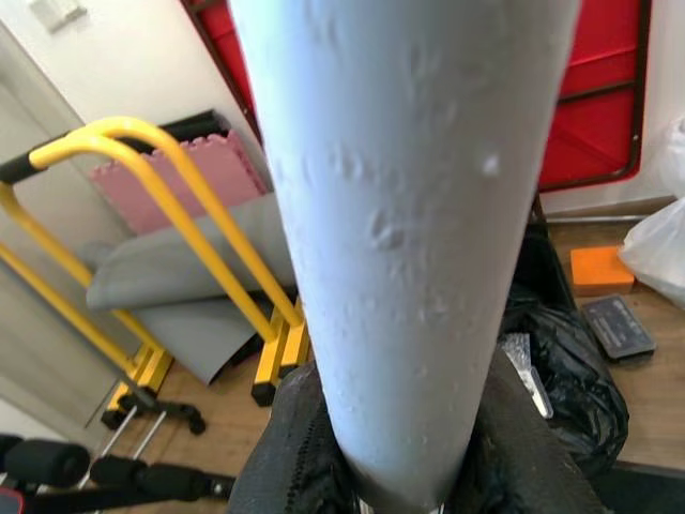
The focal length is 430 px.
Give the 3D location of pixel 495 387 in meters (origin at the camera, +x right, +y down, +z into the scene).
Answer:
(0.025, 0.022, 0.070)

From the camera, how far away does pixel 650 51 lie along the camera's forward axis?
2.678 ft

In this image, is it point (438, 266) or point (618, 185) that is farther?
point (618, 185)

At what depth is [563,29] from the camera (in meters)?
0.038

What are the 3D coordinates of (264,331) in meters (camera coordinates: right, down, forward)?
(-0.215, 0.219, 1.201)

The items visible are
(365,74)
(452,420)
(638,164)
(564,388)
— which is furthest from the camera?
(638,164)

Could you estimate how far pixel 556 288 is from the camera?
0.782 metres

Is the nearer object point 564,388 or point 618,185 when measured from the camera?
point 564,388

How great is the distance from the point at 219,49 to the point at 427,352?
1076mm

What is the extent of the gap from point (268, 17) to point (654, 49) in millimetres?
1045

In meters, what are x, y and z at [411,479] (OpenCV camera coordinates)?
(0.010, 0.034, 0.064)

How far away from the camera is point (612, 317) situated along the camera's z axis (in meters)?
0.914

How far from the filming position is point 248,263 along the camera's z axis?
109.0 centimetres

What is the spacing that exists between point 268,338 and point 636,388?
0.867 metres

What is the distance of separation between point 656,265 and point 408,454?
1073 millimetres

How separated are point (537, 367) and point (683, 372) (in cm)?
30.6

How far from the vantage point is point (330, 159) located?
4.2 cm

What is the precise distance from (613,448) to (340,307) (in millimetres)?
741

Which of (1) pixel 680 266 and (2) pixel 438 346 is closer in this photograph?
(2) pixel 438 346

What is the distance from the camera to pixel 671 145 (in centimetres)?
90.1

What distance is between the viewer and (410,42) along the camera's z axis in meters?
0.034

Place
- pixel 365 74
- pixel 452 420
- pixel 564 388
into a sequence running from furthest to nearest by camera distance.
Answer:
1. pixel 564 388
2. pixel 452 420
3. pixel 365 74

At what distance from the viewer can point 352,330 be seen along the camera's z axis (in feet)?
0.179
